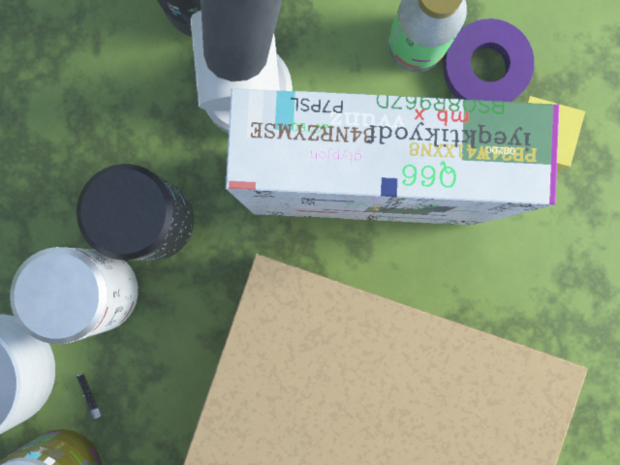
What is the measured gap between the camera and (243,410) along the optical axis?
647mm

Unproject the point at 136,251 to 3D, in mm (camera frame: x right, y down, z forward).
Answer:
(-118, 13, 619)

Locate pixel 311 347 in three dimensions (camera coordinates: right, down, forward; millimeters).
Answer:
(1, 82, 649)

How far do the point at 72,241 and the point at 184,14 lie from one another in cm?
20.8

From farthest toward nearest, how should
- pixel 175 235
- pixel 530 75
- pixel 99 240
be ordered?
pixel 530 75 → pixel 175 235 → pixel 99 240

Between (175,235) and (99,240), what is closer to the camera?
(99,240)

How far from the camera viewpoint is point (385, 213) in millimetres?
645

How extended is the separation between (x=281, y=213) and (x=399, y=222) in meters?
0.100

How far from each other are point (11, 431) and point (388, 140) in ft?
1.409

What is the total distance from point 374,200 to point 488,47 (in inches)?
11.15

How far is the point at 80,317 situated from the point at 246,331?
11.5 cm

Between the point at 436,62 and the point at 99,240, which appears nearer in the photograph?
the point at 99,240

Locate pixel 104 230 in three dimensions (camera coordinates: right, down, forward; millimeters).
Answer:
(-140, -2, 619)

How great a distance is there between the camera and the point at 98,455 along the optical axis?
0.726 m

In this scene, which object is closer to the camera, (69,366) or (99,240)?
(99,240)

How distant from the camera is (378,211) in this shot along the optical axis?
0.626 meters

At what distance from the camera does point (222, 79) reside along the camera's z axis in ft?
1.934

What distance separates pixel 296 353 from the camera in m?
0.649

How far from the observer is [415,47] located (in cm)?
67.2

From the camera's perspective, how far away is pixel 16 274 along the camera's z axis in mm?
621

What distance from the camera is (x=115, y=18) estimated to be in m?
0.748

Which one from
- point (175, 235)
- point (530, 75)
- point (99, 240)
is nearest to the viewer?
point (99, 240)

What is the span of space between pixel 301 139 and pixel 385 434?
10.02 inches
